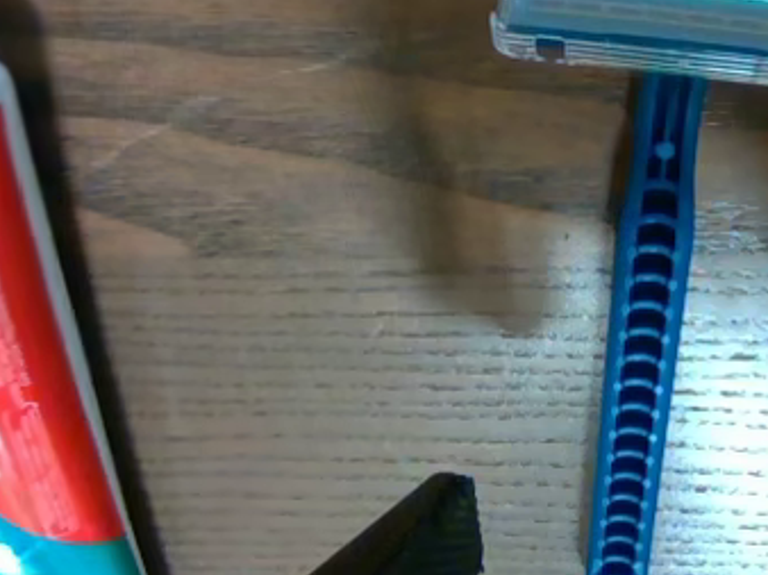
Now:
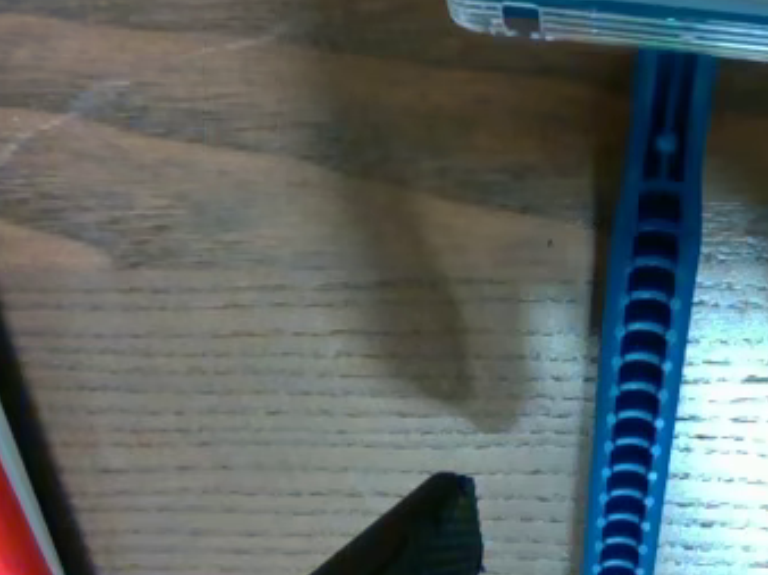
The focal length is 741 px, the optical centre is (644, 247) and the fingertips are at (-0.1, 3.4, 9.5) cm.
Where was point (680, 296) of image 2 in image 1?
[677, 280]
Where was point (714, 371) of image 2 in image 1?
[706, 349]
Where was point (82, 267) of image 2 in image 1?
[165, 255]
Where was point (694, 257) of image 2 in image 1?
[688, 248]
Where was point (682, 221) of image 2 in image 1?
[679, 216]
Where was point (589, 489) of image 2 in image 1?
[597, 457]
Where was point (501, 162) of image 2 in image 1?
[524, 166]
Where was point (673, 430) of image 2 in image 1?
[671, 402]
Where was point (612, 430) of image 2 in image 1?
[617, 403]
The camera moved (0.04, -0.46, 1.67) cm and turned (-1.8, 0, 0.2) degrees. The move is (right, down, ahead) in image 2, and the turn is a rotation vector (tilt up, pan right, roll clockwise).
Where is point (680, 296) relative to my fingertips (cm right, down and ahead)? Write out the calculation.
Match in image 1: (677, 280)
Lens distortion: small
Corrected for the turn = (677, 280) rotated by (1.8, 0, -0.2) degrees = (677, 257)
Disparity in y = 257 − 296 = -39 px
Pixels from centre = 257 − 247 = 10 px
Depth = (focal length × move down − pixels from centre × move ahead) ÷ disparity = (741 × (-0.46) − 10 × 1.67) ÷ (-39) = (-340.86 − 16.7) ÷ (-39) = -357.56 ÷ (-39) = 9.2 cm
Right of the camera = (x − centre x) × depth ÷ focal length = (680 − 644) × 9.2 ÷ 741 = 0.4 cm
Down from the camera = (y − centre y) × depth ÷ focal length = (296 − 247) × 9.2 ÷ 741 = 0.6 cm
Offset = (right, down, depth) − fingertips = (0.4, 0.6, 9.2) − (-0.1, 3.4, 9.5) = (0.5, -2.8, -0.3) cm
If I closed now, would that point be between the fingertips? no
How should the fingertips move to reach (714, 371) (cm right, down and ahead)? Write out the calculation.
Match in image 1: (706, 349)
Lens distortion: small
Corrected for the turn = (706, 349) rotated by (1.8, 0, -0.2) degrees = (706, 325)
Disparity in y = 325 − 371 = -46 px
Pixels from centre = 325 − 247 = 78 px
Depth = (focal length × move down − pixels from centre × move ahead) ÷ disparity = (741 × (-0.46) − 78 × 1.67) ÷ (-46) = (-340.86 − 130.26) ÷ (-46) = -471.12 ÷ (-46) = 10.2 cm
Right of the camera = (x − centre x) × depth ÷ focal length = (714 − 644) × 10.2 ÷ 741 = 1.0 cm
Down from the camera = (y − centre y) × depth ÷ focal length = (371 − 247) × 10.2 ÷ 741 = 1.7 cm
Offset = (right, down, depth) − fingertips = (1.0, 1.7, 10.2) − (-0.1, 3.4, 9.5) = (1.1, -1.7, 0.7) cm
If I closed now, would that point be between the fingertips? maybe
